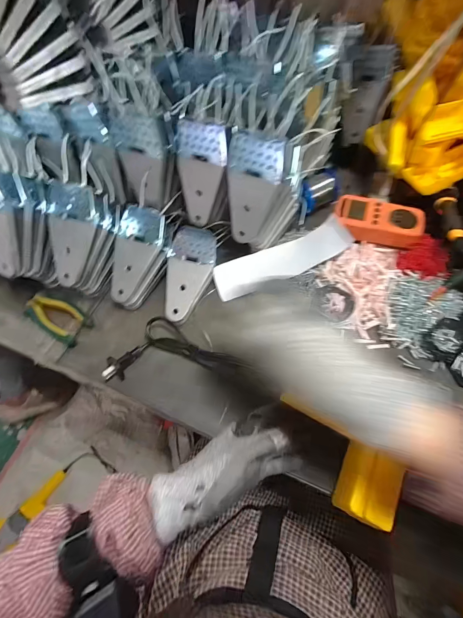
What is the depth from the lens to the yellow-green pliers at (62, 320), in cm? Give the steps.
Edges: (28, 301), (77, 339)
Actual size across the line of sight ≈ 9.3 cm
Size in pixels = √((77 - 28)² + (339 - 301)²) = 62 px
Focal length ≈ 300 px
Depth = focal length × actual size / size in pixels = 300 × 9.3 / 62 = 45.0 cm
